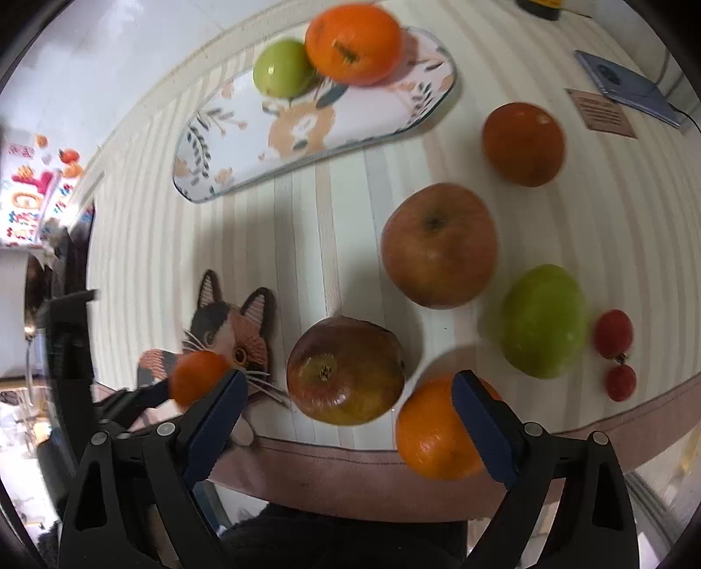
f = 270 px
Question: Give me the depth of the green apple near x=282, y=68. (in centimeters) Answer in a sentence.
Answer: The green apple near x=282, y=68 sits about 15 centimetres away.

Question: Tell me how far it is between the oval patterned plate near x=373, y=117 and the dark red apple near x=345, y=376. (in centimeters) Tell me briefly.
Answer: Around 18 centimetres, point to point.

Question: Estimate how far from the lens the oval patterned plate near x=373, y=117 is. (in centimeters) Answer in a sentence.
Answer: The oval patterned plate near x=373, y=117 sits about 17 centimetres away.

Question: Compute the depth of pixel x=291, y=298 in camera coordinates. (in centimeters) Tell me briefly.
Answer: Approximately 20 centimetres.

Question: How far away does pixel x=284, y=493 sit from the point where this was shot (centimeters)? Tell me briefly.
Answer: 20 centimetres from the camera.

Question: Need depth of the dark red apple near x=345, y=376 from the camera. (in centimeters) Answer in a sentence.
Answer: The camera is 13 centimetres from the dark red apple near x=345, y=376.

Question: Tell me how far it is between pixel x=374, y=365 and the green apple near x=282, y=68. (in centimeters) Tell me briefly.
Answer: approx 23 centimetres

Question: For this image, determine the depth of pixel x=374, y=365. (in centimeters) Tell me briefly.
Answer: 13 centimetres from the camera.

